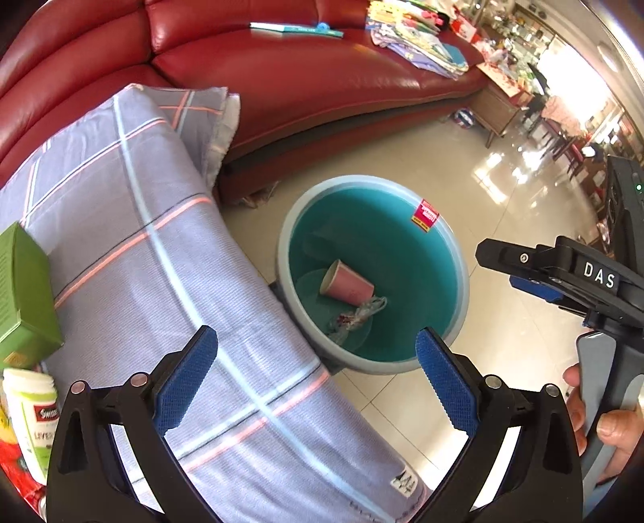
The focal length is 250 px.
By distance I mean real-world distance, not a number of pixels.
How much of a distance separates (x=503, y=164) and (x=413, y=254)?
173.7cm

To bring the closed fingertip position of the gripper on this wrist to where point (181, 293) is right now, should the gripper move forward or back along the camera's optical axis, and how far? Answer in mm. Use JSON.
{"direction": "forward", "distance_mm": 22}

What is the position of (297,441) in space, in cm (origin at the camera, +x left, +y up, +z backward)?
(1.1, -11.6, -12.8)

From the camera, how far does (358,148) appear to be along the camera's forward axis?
3.177ft

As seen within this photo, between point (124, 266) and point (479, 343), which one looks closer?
point (124, 266)

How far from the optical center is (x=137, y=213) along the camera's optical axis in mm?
169

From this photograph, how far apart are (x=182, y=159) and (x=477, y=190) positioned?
136.0 centimetres

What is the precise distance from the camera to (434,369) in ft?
0.28

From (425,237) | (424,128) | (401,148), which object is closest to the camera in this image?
(425,237)

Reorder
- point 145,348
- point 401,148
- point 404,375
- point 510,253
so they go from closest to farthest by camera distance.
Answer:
point 510,253 → point 145,348 → point 404,375 → point 401,148

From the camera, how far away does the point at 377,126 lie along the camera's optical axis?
74.7 cm

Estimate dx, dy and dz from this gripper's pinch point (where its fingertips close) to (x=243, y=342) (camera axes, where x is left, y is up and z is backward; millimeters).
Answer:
(45, -17, -18)

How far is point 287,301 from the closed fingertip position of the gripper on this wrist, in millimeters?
90

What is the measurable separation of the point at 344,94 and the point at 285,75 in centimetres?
15.0

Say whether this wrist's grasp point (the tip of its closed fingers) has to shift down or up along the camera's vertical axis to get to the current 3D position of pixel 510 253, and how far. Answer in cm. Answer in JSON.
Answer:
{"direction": "up", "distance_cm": 4.0}

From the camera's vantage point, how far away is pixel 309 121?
49.4cm

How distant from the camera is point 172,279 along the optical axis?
155mm

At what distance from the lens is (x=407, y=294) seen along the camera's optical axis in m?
0.40

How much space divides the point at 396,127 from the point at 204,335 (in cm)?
100.6

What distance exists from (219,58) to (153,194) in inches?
20.86

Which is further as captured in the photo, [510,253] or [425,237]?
[425,237]

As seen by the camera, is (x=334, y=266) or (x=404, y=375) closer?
(x=334, y=266)

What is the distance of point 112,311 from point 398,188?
1.107 feet

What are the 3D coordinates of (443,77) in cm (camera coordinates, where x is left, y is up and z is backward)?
(-54.1, 77.3, -71.9)

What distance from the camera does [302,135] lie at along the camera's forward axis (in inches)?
21.36

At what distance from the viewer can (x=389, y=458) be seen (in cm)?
13.0

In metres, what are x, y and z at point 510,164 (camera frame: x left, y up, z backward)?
(-1.548, 0.768, -1.387)
